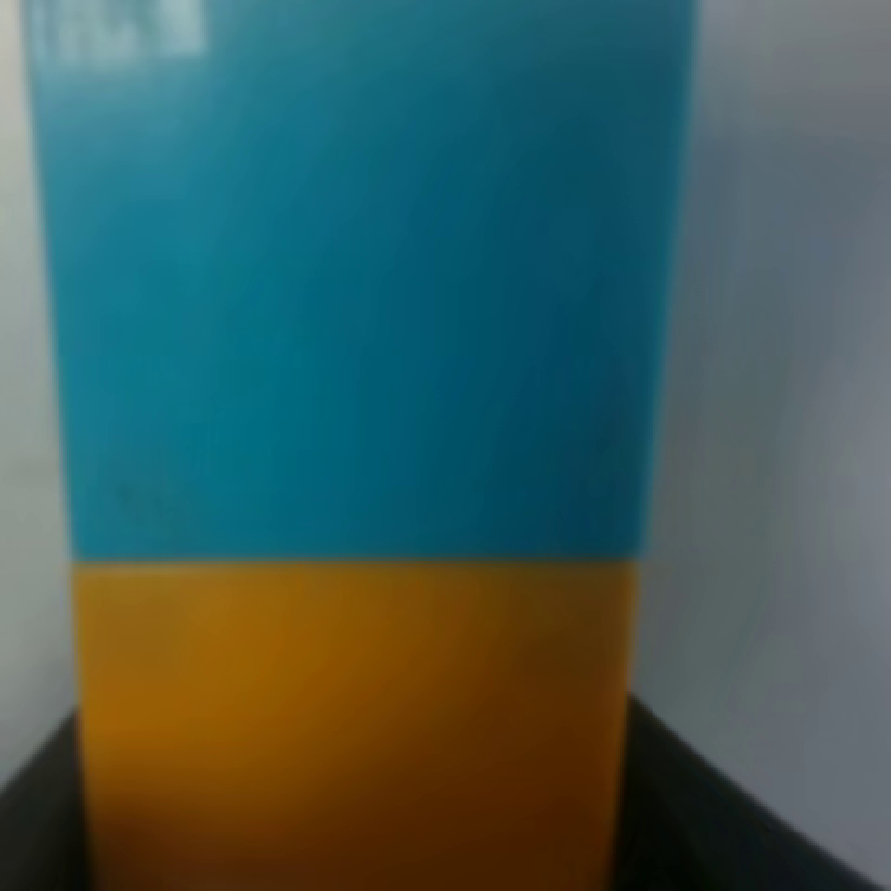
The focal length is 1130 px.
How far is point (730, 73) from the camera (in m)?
0.10
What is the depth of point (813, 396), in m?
0.11
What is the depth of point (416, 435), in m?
0.08
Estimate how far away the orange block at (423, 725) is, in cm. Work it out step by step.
True span ≈ 4.1 cm
Edges: (80, 725), (624, 725)
Span in the image = 624 − 80 = 544 px
Distance = focal length × true span / span in the image = 1130 × 4.1 / 544 = 8.5 cm
